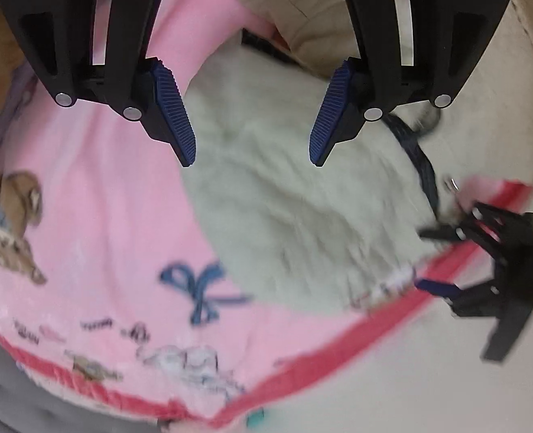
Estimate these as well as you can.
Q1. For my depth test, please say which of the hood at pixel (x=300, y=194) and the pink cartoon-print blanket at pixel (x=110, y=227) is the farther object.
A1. Between the hood at pixel (x=300, y=194) and the pink cartoon-print blanket at pixel (x=110, y=227), the object deeper in the scene is the pink cartoon-print blanket.

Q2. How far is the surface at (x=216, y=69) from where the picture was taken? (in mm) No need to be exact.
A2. From where the picture was taken, the surface at (x=216, y=69) is about 134 mm away.

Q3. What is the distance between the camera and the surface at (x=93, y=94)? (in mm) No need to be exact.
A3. The camera is separated from the surface at (x=93, y=94) by 61 mm.

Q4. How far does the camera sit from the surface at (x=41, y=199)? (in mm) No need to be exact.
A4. The camera is separated from the surface at (x=41, y=199) by 202 mm.

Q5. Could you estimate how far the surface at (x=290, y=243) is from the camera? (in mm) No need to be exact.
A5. In camera coordinates, the surface at (x=290, y=243) has a depth of 178 mm.

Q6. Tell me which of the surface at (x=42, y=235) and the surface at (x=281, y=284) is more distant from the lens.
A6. Between the surface at (x=42, y=235) and the surface at (x=281, y=284), the one lying at greater depth is the surface at (x=42, y=235).

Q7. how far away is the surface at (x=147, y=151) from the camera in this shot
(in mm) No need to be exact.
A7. The estimated depth of the surface at (x=147, y=151) from the camera is 205 mm.

